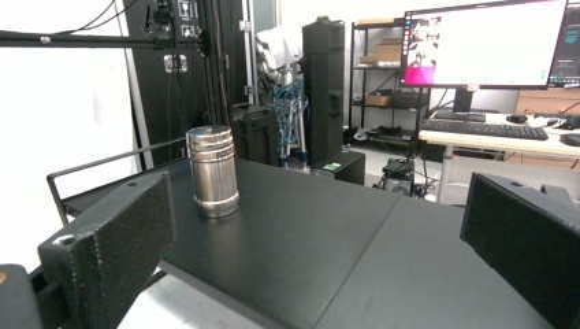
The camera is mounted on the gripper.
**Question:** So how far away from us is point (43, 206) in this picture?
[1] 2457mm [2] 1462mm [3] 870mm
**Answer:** [2]

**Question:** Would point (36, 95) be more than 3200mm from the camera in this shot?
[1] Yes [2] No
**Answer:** [2]

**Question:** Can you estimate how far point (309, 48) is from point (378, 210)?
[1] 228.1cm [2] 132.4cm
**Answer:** [1]

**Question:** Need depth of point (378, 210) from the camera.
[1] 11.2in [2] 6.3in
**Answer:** [1]

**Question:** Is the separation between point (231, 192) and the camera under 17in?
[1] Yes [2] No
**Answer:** [1]

